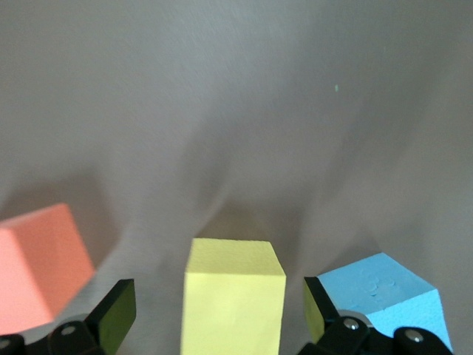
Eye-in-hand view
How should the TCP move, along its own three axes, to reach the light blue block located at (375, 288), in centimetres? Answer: right 10.7, down 2.1, forward 3.3
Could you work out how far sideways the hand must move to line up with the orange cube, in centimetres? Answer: left 10.7
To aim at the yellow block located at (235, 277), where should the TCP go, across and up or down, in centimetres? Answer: right 0.9, up 0.5
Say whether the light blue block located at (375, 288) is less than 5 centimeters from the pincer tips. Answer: No
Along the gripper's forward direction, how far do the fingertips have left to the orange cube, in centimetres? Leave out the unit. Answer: 1.3
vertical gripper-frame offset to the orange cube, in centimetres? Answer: up 0.4
